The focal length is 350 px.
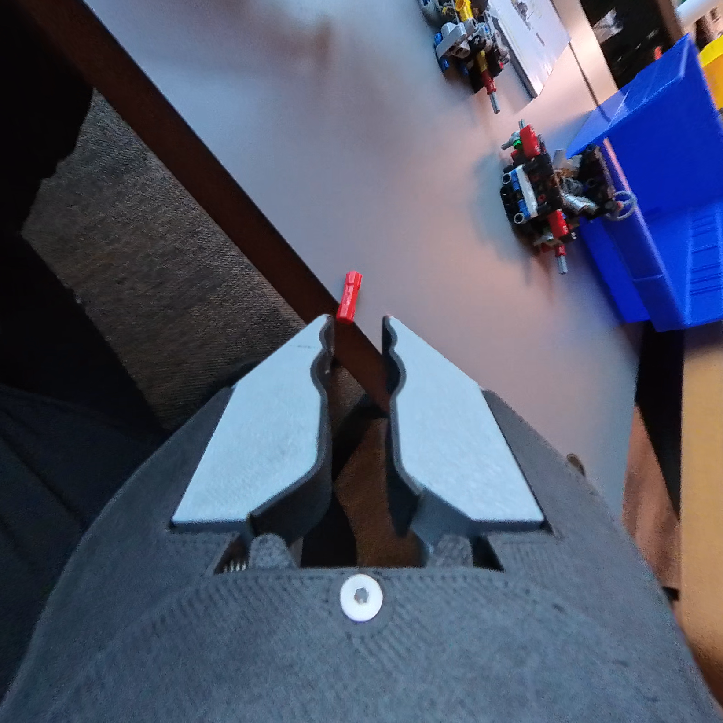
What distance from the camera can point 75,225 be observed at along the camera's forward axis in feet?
2.268

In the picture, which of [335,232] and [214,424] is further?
[335,232]

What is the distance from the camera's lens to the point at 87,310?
678mm

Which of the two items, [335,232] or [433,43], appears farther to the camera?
[433,43]

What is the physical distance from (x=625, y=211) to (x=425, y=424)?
1.113 ft

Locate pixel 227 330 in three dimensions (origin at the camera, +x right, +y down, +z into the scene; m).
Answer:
(-0.315, -0.075, 0.833)

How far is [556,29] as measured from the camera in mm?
422

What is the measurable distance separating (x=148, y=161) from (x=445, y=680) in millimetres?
1025

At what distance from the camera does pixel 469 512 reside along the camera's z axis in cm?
6.6

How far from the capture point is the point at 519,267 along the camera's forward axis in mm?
269

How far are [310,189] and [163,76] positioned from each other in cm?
6.5

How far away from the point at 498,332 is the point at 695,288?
301 millimetres

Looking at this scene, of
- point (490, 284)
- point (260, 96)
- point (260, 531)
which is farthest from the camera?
point (490, 284)

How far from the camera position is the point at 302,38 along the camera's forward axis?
176 millimetres

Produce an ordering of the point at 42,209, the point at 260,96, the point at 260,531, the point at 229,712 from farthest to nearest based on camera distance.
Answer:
1. the point at 42,209
2. the point at 260,96
3. the point at 260,531
4. the point at 229,712

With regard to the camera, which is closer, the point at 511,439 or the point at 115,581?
the point at 115,581

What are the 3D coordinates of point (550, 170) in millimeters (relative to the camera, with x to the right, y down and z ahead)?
(136, -138, 252)

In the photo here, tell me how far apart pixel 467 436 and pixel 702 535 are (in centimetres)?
29.1

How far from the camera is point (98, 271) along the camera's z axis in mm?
699

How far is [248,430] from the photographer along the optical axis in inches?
3.24

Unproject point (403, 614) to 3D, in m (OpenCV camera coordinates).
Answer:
(0.006, 0.034, 0.049)

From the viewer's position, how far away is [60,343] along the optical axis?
0.277m

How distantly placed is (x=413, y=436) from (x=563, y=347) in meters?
0.259
